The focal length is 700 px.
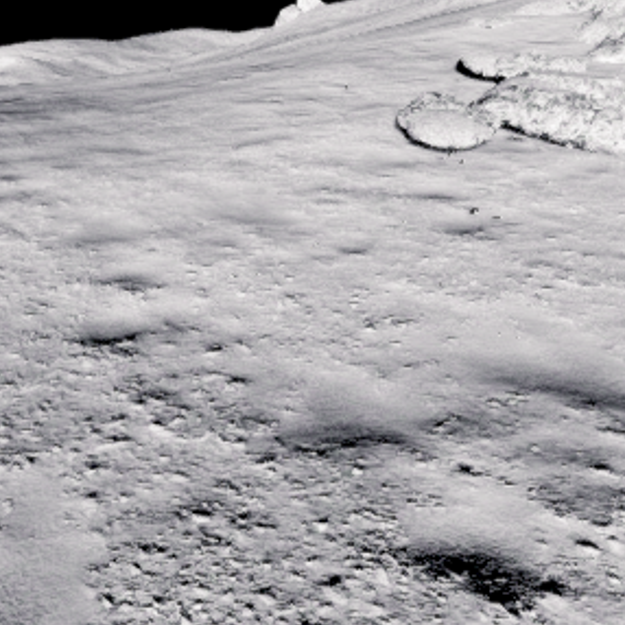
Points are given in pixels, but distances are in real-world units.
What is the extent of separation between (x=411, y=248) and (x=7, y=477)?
15.3 feet

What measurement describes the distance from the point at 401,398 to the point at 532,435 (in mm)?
843

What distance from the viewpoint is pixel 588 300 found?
6381 millimetres

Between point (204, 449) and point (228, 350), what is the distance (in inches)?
50.5

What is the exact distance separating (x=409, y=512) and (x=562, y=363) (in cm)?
217

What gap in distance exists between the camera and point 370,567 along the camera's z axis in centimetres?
351

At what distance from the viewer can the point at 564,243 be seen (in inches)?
297

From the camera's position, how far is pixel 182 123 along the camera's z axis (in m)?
12.4

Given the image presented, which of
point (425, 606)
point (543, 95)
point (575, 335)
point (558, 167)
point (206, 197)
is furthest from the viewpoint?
point (543, 95)

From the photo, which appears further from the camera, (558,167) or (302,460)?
(558,167)

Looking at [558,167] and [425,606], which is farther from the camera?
[558,167]

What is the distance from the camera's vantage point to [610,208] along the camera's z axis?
841 centimetres

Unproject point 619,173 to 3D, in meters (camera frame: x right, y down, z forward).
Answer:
(3.87, -1.81, 9.33)

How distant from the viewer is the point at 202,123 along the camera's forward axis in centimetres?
1224

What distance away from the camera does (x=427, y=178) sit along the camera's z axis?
9260 mm

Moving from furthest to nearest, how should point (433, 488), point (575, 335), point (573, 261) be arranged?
point (573, 261) > point (575, 335) > point (433, 488)

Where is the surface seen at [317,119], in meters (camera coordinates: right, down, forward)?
(0.05, -3.32, 11.77)

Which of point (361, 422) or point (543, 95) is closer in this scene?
point (361, 422)

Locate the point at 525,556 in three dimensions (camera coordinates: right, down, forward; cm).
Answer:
(103, 118, 367)

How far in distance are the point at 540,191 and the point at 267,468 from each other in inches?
241

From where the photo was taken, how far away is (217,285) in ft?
21.2

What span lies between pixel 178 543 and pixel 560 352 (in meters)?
3.37

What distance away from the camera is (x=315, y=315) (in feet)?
19.7
